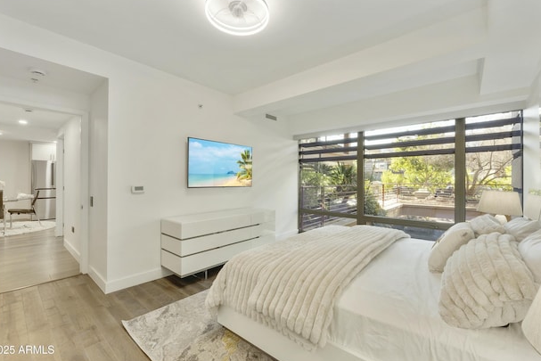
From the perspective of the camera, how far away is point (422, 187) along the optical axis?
11.7ft

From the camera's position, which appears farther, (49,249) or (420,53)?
(49,249)

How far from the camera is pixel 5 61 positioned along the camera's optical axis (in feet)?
7.39

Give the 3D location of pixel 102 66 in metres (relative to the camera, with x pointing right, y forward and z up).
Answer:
(-1.80, 2.55, 1.22)

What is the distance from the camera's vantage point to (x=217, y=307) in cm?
192

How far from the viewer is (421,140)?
356cm

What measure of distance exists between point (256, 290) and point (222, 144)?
2490 millimetres

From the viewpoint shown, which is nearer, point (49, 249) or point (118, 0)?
point (118, 0)

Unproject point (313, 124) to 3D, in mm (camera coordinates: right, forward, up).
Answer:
(821, 4478, 1074)

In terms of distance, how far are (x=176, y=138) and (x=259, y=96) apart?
131 cm

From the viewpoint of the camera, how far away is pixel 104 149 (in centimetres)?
268

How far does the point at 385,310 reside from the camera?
48.6 inches

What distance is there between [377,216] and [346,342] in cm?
307

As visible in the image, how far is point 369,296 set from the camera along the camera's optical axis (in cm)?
134

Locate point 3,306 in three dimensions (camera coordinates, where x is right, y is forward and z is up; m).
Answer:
(-2.52, 2.31, -1.18)

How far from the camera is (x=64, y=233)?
14.4ft

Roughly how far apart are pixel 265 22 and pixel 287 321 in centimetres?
214

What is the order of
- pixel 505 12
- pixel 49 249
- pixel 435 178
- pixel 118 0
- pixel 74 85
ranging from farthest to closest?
pixel 49 249 > pixel 435 178 > pixel 74 85 > pixel 118 0 > pixel 505 12

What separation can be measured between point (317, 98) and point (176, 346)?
3280 mm

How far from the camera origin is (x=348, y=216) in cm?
436

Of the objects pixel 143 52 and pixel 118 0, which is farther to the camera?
pixel 143 52

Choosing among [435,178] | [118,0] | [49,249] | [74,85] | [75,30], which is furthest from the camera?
[49,249]

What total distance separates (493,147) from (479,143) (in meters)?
0.15
